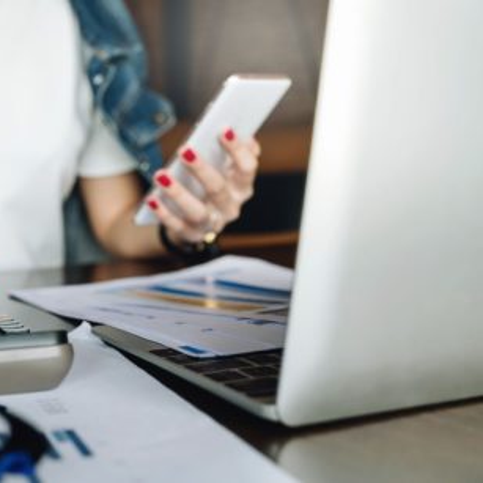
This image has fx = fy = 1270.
Now find how far the printed document at 184,307 is from the laptop keyboard at 233,370. Answer in centimetres. Digits only.
Answer:
23.4
what is distance between the surface at 435,222 and the surface at 379,312
Answer in centimetres. Digits only.
Answer:
6.0
Tell me if the printed document at 184,307 is farther away than the laptop keyboard at 233,370. Answer yes or no.
Answer:
yes
Range to the surface at 435,222? Answer in centimetres. Digits only.
Answer:
70.8
I want to know how far the surface at 379,312 is from the camera. Answer in centimetres. Digits only.
Answer:
70.0
How far back from the lens is the surface at 329,145? Answer in centimetres. Digits only.
Answer:
67.1
What's the depth to the surface at 422,389? Answer in centimetres. Digits only.
Answer:
75.1
